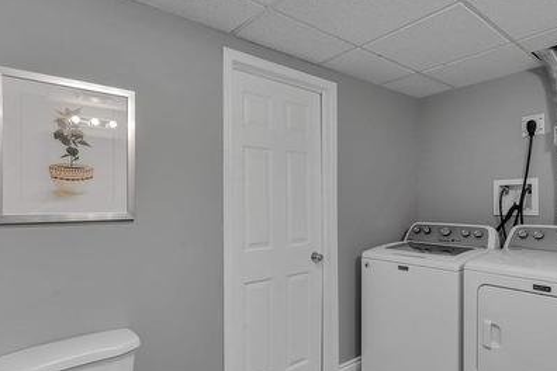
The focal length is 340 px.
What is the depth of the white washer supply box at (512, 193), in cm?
245.7
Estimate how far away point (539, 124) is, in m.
2.316
